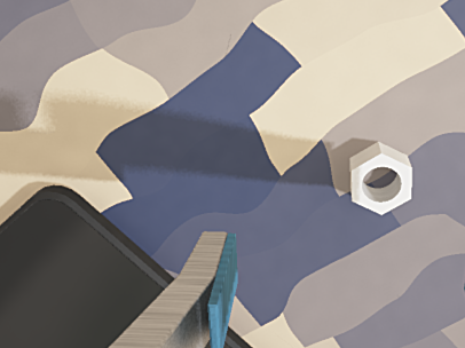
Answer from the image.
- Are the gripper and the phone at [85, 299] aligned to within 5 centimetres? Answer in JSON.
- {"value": false}
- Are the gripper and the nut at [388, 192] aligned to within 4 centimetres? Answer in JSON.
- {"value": true}
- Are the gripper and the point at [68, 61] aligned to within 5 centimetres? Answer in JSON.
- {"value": false}
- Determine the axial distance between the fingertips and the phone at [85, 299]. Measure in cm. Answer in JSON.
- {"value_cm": 4.0}
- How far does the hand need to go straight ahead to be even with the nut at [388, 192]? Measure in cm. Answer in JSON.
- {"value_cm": 4.5}
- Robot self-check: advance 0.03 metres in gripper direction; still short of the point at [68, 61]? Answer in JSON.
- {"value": true}
